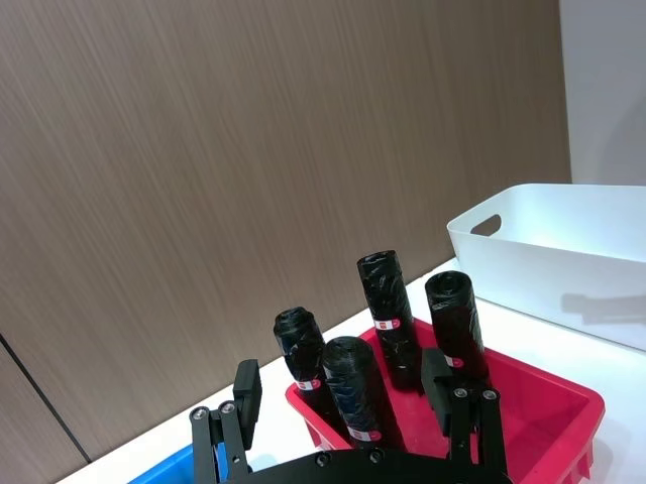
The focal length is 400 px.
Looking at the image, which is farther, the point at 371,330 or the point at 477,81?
the point at 477,81

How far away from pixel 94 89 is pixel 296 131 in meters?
0.252

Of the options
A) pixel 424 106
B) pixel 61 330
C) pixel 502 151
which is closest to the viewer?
pixel 61 330

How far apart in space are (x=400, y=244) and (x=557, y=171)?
42.7 centimetres

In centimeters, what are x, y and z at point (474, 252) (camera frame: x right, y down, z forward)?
(21.1, 2.3, 55.8)

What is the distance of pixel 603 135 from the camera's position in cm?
78.2

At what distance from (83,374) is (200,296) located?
0.169 metres

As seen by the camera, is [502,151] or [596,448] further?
[502,151]

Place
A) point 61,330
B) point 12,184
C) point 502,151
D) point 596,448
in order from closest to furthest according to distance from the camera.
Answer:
1. point 596,448
2. point 12,184
3. point 61,330
4. point 502,151

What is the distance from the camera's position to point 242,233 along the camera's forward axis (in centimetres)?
55.9

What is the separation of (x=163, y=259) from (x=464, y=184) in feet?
1.737

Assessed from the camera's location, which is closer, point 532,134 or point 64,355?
point 64,355

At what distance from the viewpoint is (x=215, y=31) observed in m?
0.495

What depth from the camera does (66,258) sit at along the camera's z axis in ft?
1.533

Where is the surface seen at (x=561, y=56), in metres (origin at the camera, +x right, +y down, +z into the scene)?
(0.472, -0.357, 0.783)

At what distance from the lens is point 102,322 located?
1.630 feet

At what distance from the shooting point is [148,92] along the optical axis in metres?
0.475

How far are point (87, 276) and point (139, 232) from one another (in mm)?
80

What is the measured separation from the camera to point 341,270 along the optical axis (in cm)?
64.4

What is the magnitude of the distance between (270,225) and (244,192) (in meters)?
0.061

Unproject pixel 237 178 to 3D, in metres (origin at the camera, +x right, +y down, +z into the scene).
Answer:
(-0.118, -0.078, 0.541)

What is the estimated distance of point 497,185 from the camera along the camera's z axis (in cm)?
76.9

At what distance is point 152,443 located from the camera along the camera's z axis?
0.524m
